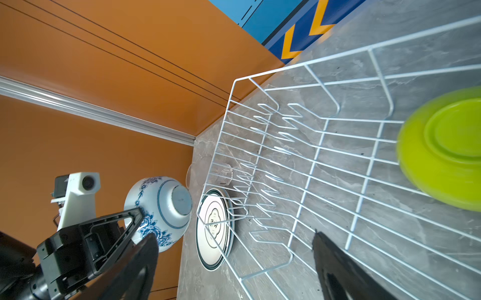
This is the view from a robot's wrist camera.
distance gripper fingertips→the plate seen at (214,204)?
A) 44 cm B) 85 cm
=> A
